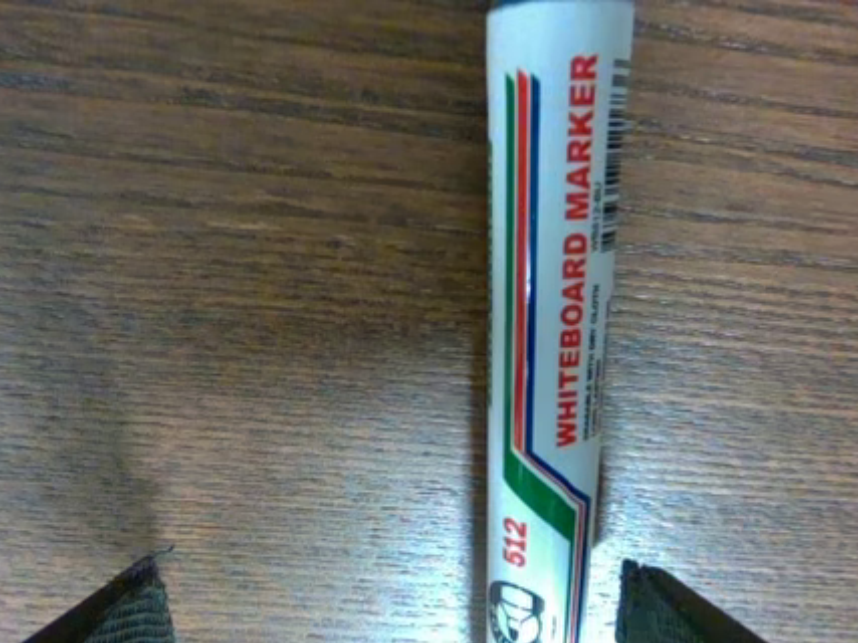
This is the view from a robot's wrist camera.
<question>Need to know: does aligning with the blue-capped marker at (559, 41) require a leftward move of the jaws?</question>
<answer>No</answer>
